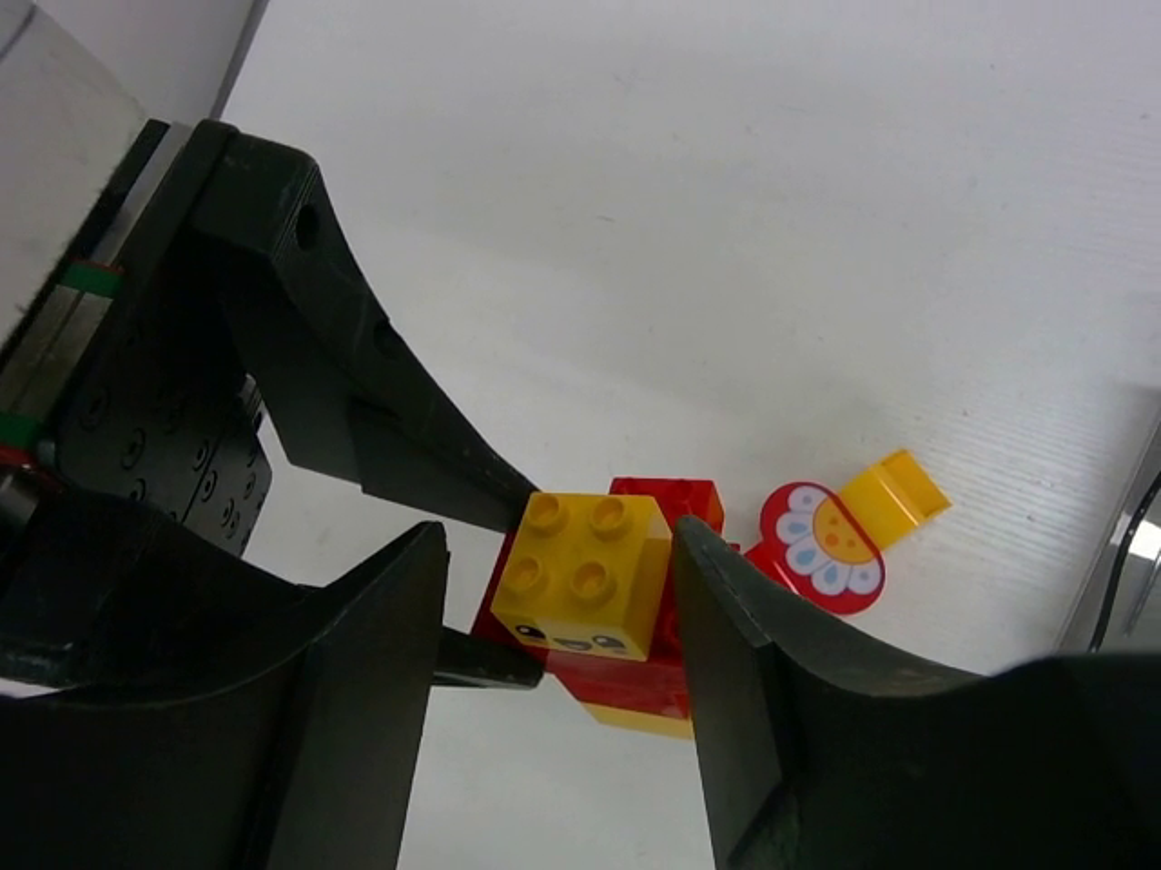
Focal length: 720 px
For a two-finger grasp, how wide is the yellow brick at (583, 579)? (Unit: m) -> The width of the yellow brick at (583, 579) is 0.034m.
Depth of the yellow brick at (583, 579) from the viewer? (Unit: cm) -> Along the camera's viewing axis, the yellow brick at (583, 579) is 15.3cm out.
